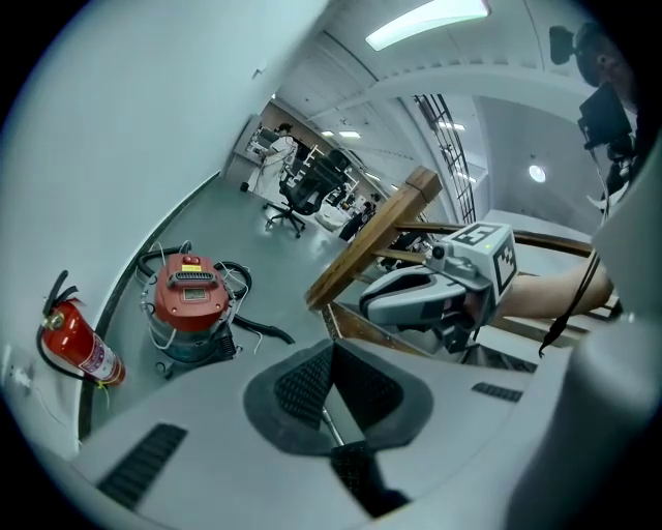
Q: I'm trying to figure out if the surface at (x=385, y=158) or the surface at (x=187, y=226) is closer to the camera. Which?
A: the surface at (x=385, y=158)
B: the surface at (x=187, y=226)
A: B: the surface at (x=187, y=226)
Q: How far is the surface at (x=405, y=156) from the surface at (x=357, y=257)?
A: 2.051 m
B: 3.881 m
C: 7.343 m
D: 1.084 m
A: B: 3.881 m
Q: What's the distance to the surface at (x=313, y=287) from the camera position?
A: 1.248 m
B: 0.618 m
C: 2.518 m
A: A: 1.248 m
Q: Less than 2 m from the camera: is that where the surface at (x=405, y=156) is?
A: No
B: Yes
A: A: No
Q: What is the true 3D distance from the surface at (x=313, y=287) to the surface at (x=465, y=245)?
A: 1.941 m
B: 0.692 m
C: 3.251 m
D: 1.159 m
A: D: 1.159 m
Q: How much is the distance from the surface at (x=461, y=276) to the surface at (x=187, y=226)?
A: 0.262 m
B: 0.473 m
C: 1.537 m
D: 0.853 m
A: C: 1.537 m
